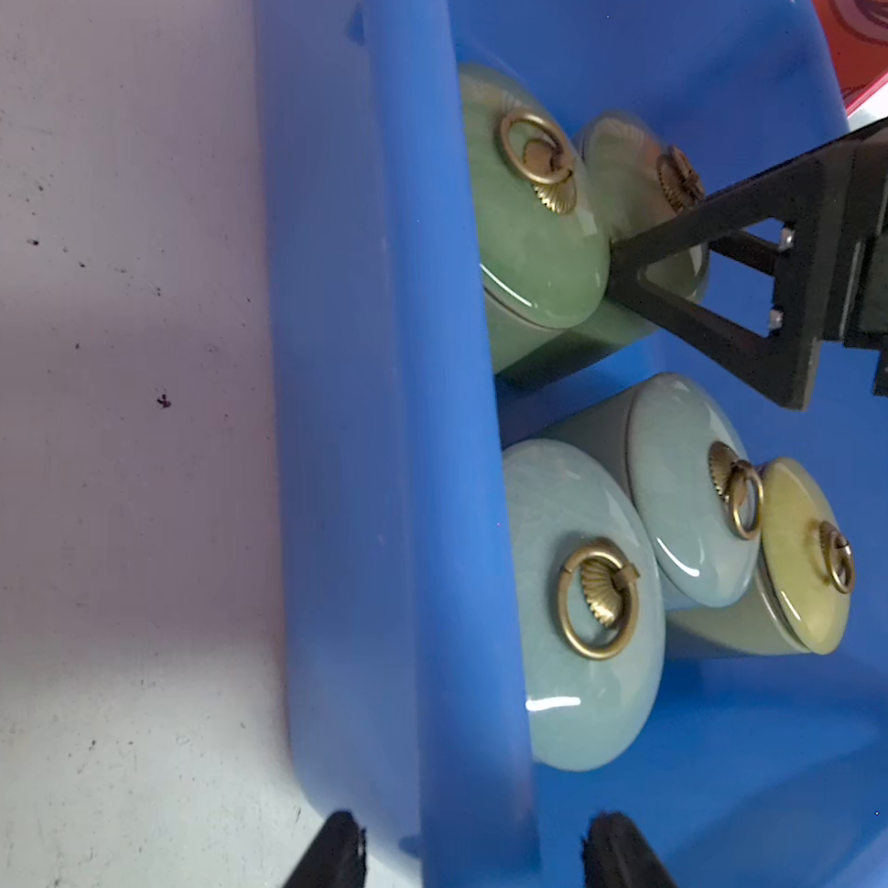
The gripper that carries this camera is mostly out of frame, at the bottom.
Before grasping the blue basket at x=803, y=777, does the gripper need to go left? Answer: No
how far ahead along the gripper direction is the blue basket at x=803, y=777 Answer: The blue basket at x=803, y=777 is 91mm ahead.
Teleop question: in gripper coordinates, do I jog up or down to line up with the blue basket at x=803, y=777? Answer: You'd move down.
